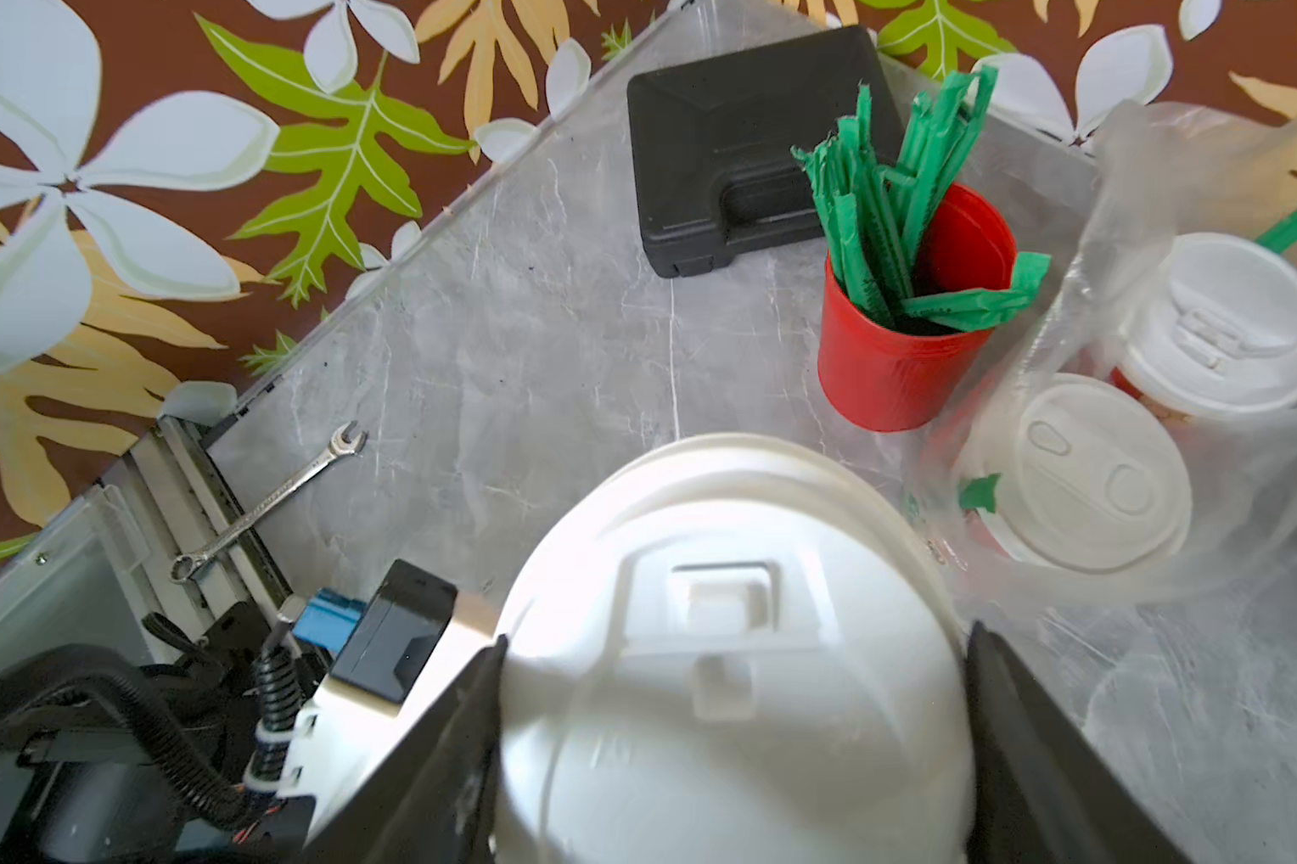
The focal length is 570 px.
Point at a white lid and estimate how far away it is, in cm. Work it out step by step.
Pixel: (1221, 339)
Endpoints: (1184, 412), (1278, 256)
Size in the image = √((1278 − 1184)² + (412 − 256)²) = 182 px
Physical size ≈ 8.7 cm
Depth = focal length × physical size ÷ size in the image = 570 × 8.7 ÷ 182 = 27.2 cm
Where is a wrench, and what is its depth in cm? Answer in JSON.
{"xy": [345, 445], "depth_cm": 49.6}
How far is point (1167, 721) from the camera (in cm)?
35.0
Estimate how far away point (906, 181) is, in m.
0.312
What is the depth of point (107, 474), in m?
0.520
